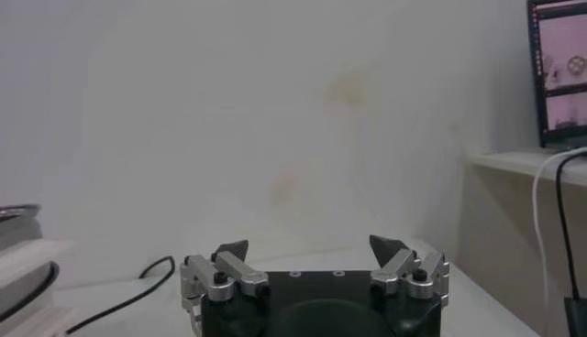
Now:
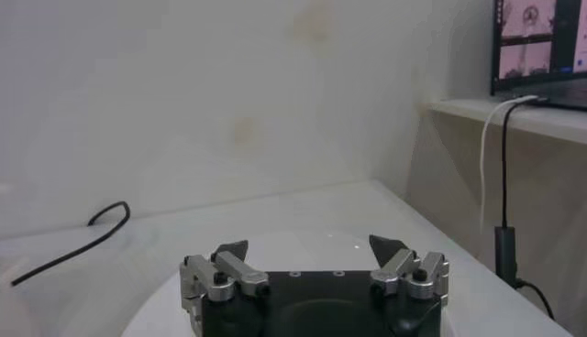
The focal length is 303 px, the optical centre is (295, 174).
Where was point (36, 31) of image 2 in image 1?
[117, 110]
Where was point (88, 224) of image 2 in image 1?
[139, 277]
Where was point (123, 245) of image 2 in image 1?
[167, 299]
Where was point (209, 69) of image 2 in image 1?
[253, 133]
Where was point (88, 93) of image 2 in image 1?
[150, 158]
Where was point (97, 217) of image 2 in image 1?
[148, 270]
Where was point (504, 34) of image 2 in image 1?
[548, 85]
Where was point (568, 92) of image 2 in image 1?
out of view
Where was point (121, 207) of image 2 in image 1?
[168, 261]
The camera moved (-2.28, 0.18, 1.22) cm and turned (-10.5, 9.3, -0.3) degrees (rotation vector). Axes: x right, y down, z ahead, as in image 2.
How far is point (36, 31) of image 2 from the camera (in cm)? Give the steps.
Match in image 1: (117, 110)
Lens distortion: small
Corrected for the turn = (117, 110) rotated by (10.5, -9.3, 0.3) degrees = (29, 35)
Disparity in x = 29 - 36 = -7 px, too small to triangulate
Estimated depth ≈ 47.7 cm
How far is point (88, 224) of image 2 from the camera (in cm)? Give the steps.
Match in image 1: (139, 277)
Lens distortion: small
Corrected for the turn = (139, 277) rotated by (10.5, -9.3, 0.3) degrees = (79, 224)
Disparity in x = 79 - 88 = -9 px, too small to triangulate
Estimated depth ≈ 58.6 cm
